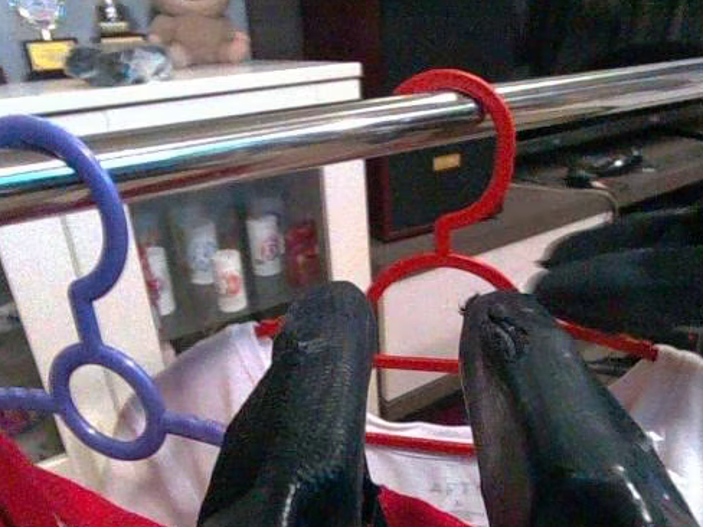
From this vantage point, how far off is the surface at x=558, y=412 in meters? Number only. 0.065
How far is the surface at x=368, y=107 from where the picture was taken in meters? Number only. 0.206
What's the 3D distance the surface at x=48, y=51 to the surface at x=293, y=210 in meters? Number only. 0.397
I'd like the distance from the camera to the surface at x=584, y=422. In meters, please. Number only. 0.063
What's the depth to the surface at x=382, y=33 in meters? Number only. 0.825
Where along the depth axis is the surface at x=180, y=26, counting from the camera in meters? Number only. 0.897
